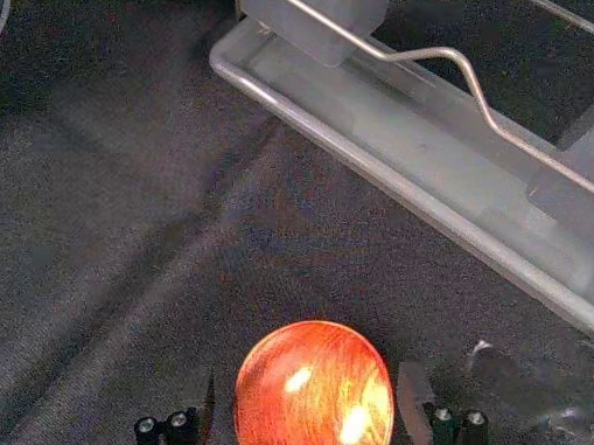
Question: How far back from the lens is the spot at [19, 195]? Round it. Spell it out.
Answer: twenty-three centimetres

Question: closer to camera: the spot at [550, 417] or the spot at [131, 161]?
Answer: the spot at [550, 417]

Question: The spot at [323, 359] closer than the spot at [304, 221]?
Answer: yep

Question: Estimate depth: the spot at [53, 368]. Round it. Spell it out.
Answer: twenty centimetres

